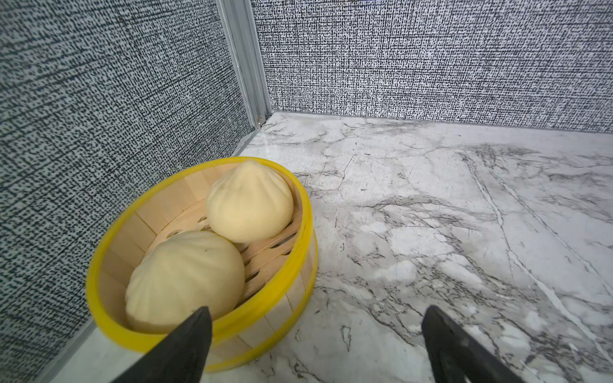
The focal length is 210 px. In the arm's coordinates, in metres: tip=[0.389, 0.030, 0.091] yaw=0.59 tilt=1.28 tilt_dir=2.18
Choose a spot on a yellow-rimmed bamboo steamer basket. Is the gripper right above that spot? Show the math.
Yellow-rimmed bamboo steamer basket: at (307, 213)
Going straight down, the gripper lands at: (319, 362)
Error right in the picture: about -0.006 m
Error up in the picture: about 0.072 m
Picture right, in the arm's axes = (cos(yaw), sin(yaw)) = (cos(0.59), sin(0.59)) = (0.831, 0.556)
Picture up, in the arm's axes = (-sin(yaw), cos(yaw)) = (-0.556, 0.831)
Move = error right * picture right + error up * picture up = -0.006 * (0.831, 0.556) + 0.072 * (-0.556, 0.831) = (-0.045, 0.056) m
Target = tip + move = (0.389, 0.030) + (-0.045, 0.056) = (0.344, 0.086) m
Distance to move = sqrt((-0.045)^2 + 0.056^2) = 0.072 m
Lined up (within 0.02 m)? 0.072 >= 0.02, so no
